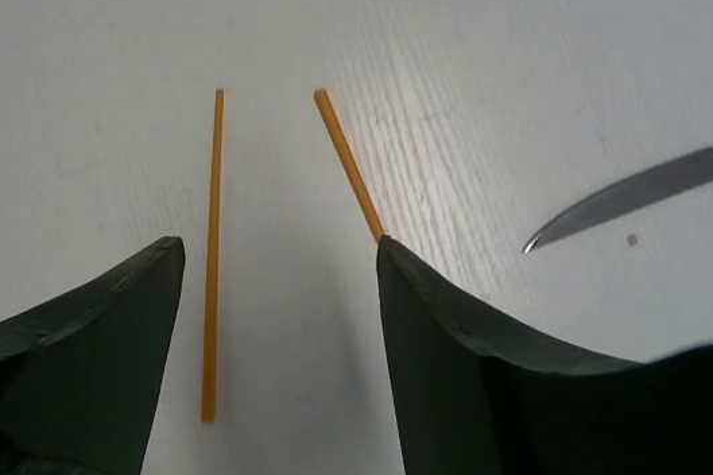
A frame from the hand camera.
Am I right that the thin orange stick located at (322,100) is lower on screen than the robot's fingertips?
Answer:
No.
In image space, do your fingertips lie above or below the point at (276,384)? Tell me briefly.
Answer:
The fingertips appear above the point at (276,384) in the image.
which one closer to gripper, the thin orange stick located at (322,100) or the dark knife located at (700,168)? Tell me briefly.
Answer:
That would be the thin orange stick.
